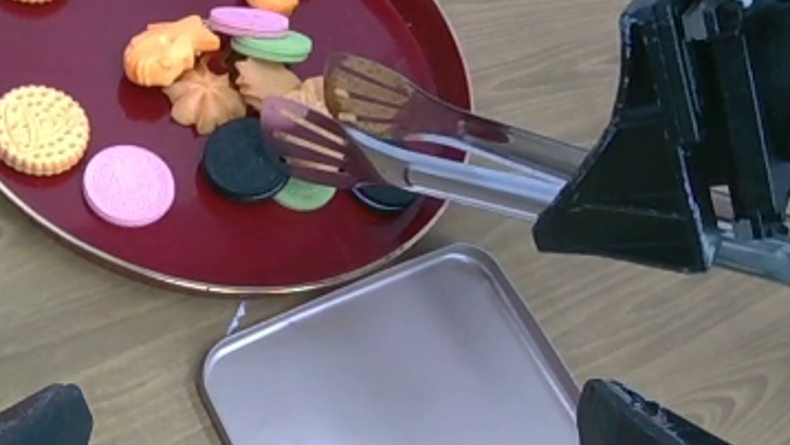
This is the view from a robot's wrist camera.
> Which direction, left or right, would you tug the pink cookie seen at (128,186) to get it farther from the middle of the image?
left
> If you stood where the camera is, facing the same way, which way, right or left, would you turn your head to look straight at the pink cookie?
left
